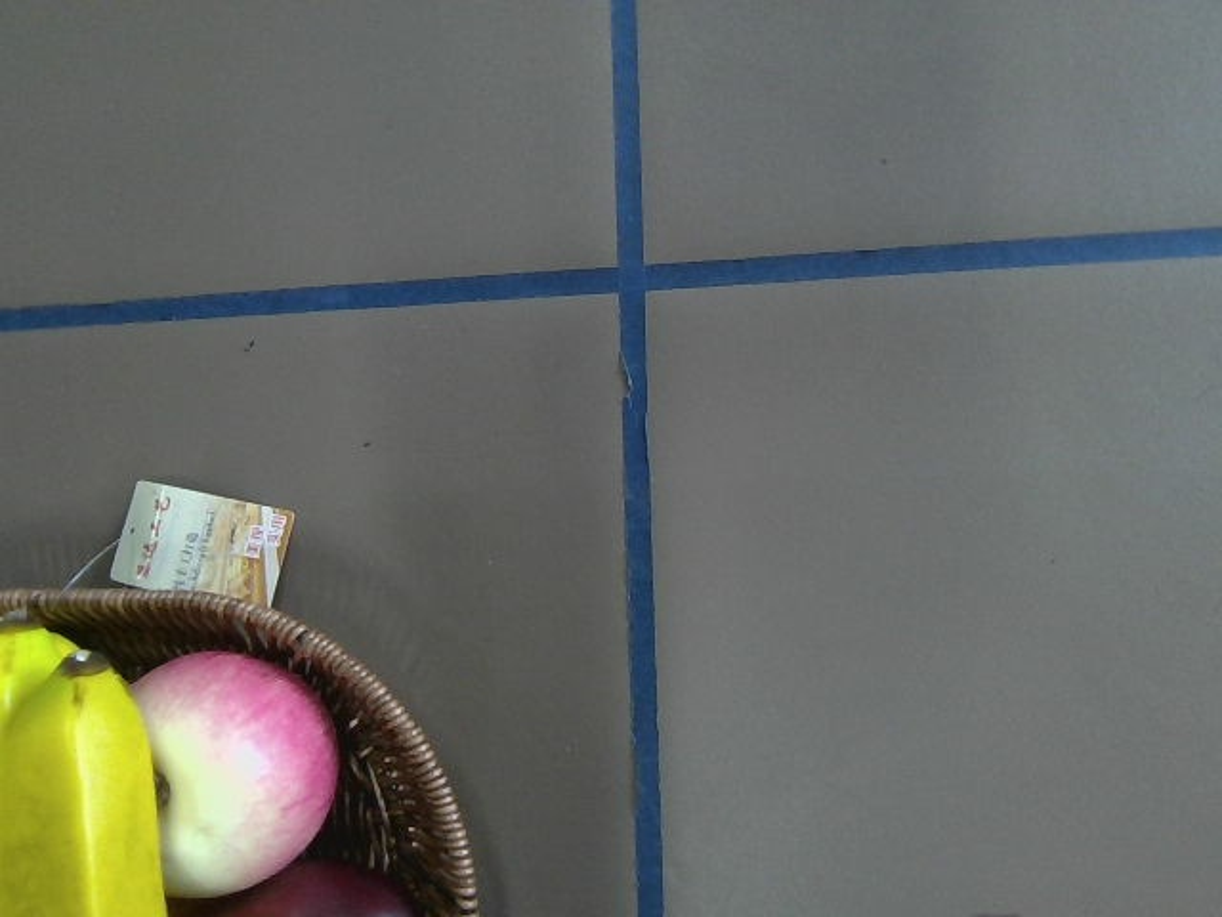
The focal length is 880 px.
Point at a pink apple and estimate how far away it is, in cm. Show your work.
Pixel: (220, 765)
Edges: (223, 652), (264, 881)
Size in pixels = √((264 - 223)² + (881 - 652)²) = 233 px
Actual size ≈ 7.8 cm
Depth = focal length × actual size / size in pixels = 880 × 7.8 / 233 = 29.5 cm
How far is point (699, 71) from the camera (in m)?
0.34
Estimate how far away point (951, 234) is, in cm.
32.5
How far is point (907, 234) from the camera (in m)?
0.33
